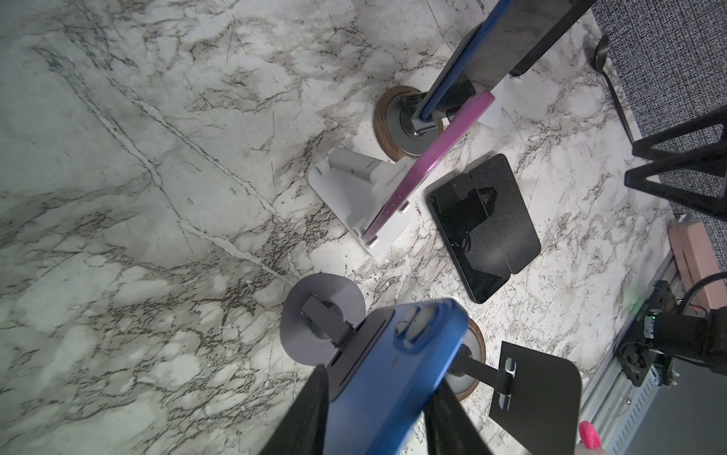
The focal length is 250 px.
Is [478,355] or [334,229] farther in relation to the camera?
[478,355]

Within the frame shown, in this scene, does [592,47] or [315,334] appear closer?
[315,334]

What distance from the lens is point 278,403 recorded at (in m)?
0.23

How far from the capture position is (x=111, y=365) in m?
0.19

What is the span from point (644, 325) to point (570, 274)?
0.630ft

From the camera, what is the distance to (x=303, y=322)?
243 millimetres

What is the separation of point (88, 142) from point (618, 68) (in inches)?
34.21

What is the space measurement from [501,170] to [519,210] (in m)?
0.06

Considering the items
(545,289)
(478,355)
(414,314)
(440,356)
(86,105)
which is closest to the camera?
(440,356)

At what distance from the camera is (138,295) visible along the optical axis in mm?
201

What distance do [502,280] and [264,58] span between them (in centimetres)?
36.2

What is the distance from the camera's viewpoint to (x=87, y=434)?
18.4 centimetres

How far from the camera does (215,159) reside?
229 mm

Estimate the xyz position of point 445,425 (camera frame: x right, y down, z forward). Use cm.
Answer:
(1.8, 4.6, 6.5)

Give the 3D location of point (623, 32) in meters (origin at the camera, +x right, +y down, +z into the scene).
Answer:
(0.507, -0.385, 0.518)

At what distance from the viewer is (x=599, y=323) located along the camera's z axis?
0.41 meters

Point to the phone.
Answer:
(365, 402)

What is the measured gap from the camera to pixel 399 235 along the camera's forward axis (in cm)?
29.2

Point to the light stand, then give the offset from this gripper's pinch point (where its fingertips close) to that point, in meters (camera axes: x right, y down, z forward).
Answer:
[295,314], offset (-0.073, 0.021, 0.148)
